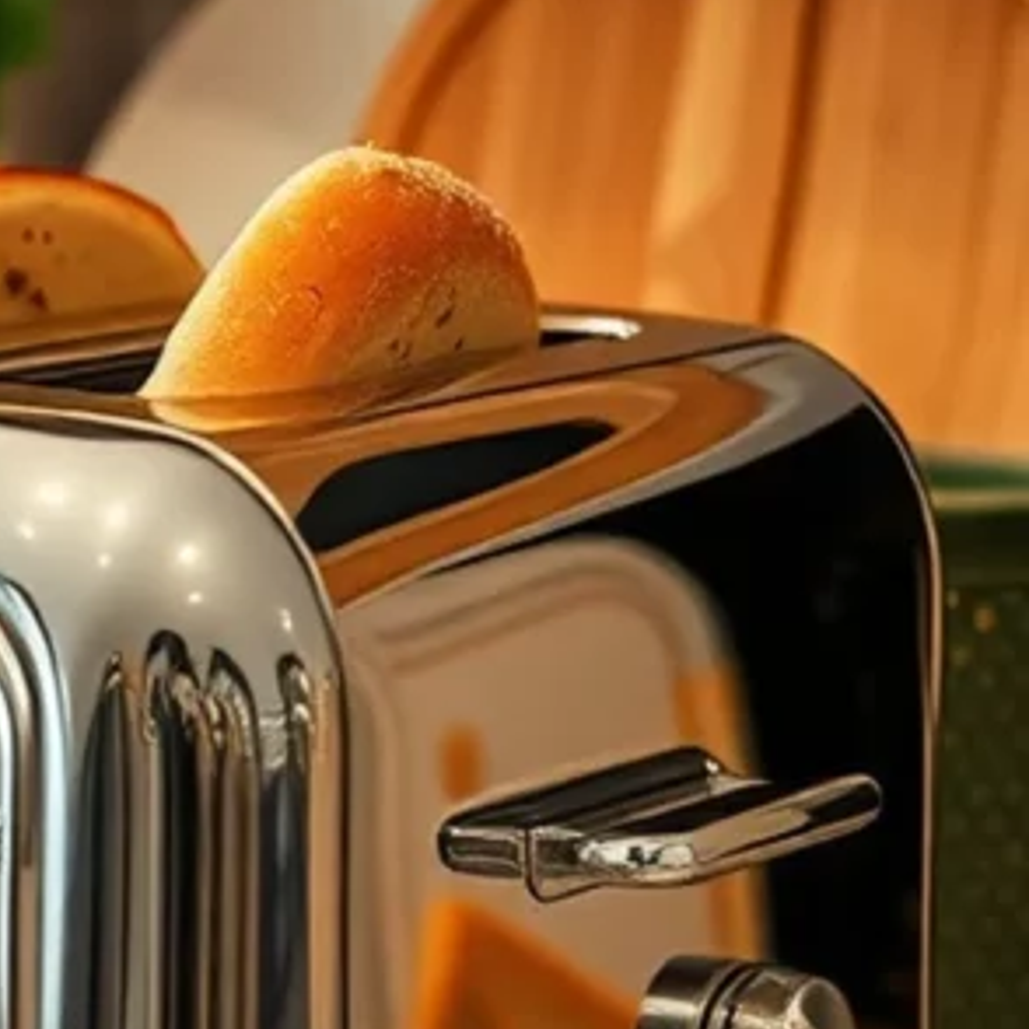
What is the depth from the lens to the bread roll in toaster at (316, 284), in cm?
98.0
